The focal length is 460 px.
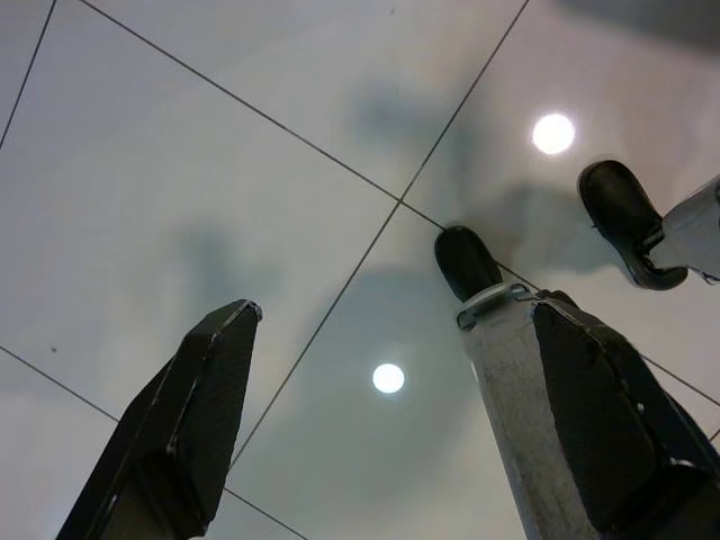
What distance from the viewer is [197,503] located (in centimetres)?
7.4

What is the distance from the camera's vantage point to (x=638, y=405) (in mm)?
72

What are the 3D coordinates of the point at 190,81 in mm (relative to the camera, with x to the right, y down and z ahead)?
(-242, -263, 636)

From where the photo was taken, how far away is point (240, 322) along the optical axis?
0.098 meters

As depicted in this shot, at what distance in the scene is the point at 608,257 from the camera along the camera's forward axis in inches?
24.08

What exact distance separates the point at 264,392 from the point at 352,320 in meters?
0.178

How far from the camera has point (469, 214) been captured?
0.617m

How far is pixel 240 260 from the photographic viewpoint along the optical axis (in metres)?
0.667

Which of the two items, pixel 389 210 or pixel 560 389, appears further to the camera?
pixel 389 210

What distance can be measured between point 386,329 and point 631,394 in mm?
596

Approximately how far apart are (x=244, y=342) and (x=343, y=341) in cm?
58.0

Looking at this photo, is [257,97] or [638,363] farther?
[257,97]

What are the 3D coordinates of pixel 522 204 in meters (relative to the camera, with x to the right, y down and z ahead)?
(0.211, -0.087, 0.608)

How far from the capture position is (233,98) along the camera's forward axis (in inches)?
24.81

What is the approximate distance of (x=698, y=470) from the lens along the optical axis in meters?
0.064

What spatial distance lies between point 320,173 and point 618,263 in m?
0.422

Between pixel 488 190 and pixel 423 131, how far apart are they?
0.385 feet

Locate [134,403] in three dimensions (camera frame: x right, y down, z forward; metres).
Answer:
(-0.037, 0.022, 0.073)

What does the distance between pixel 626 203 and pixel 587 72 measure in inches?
6.82

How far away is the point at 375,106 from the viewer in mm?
606
